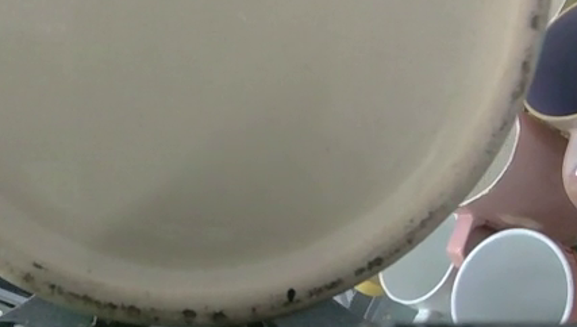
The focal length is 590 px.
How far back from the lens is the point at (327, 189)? 8.7 cm.
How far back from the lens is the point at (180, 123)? 8.2 cm.
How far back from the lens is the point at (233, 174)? 8.4 cm.
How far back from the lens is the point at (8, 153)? 7.7 cm.
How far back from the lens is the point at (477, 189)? 42.3 cm.
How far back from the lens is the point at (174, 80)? 8.2 cm.
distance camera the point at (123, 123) 8.0 cm.
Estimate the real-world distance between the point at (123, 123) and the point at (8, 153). 1.7 cm.
